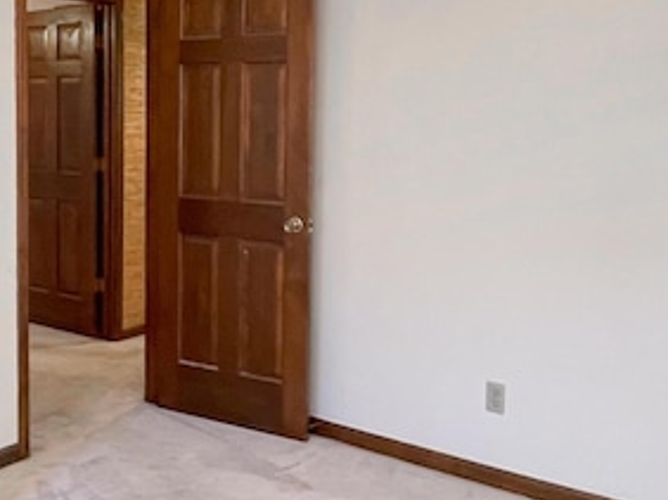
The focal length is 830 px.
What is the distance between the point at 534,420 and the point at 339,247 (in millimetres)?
1030

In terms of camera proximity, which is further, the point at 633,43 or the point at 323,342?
the point at 323,342

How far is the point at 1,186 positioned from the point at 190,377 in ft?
4.41

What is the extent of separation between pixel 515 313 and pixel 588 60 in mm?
982

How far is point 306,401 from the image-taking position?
378 cm

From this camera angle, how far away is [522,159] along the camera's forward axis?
3.27 m

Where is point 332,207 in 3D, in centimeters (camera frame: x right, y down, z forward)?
(-2, -20, 373)

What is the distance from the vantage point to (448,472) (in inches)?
140

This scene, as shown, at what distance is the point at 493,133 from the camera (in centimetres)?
332

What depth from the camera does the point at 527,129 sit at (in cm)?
325

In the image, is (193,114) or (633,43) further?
(193,114)

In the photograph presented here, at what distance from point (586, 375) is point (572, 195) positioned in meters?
0.65

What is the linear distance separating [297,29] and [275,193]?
2.36ft

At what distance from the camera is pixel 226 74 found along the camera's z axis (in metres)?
3.70

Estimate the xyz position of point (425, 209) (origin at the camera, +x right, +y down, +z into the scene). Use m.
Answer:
(0.36, -0.18, 3.51)

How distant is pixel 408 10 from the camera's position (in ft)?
11.3

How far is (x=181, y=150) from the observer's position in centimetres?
388

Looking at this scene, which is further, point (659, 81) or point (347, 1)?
point (347, 1)

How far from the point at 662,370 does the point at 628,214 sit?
0.54 meters

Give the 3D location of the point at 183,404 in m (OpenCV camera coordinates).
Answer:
(-0.74, 0.74, 4.04)

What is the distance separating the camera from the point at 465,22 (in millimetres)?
3322
